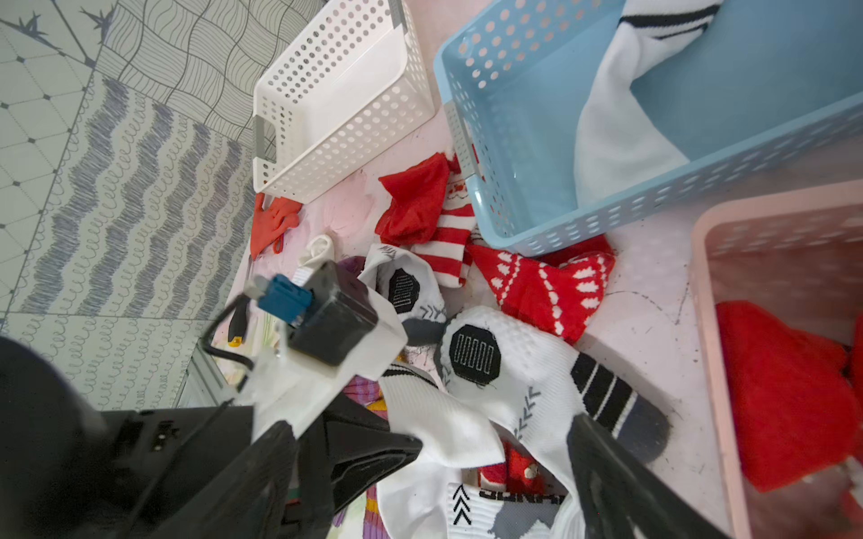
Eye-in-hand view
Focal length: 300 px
Q1. hey, in this photo is the blue basket at (756, 96) on the left or right side of the red snowflake sock at (549, 296)?
A1. Right.

Q2. Moving forward 0.4 m, would the gripper's fingertips go farther than the blue basket at (756, 96)? Return a boolean.
A2. True

Q3. Answer left or right: which side of the hand is the white sock at (625, 152) on in the photo?
A3. Right.

